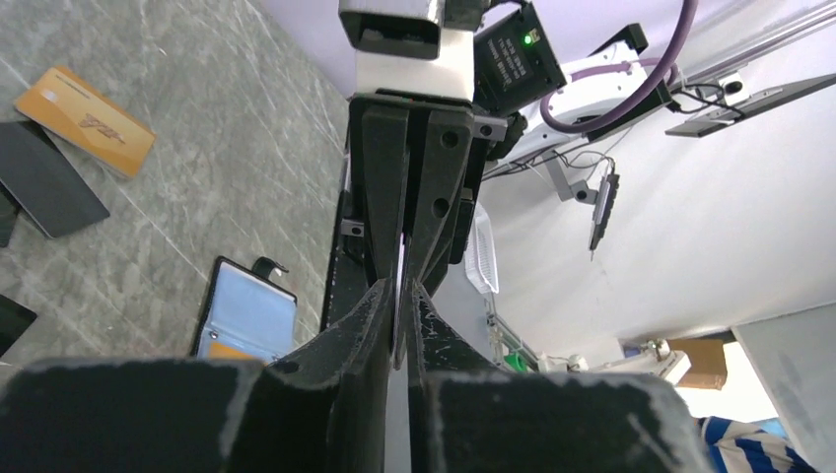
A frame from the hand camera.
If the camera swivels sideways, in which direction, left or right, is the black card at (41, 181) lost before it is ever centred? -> right
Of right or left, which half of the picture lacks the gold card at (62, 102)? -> right
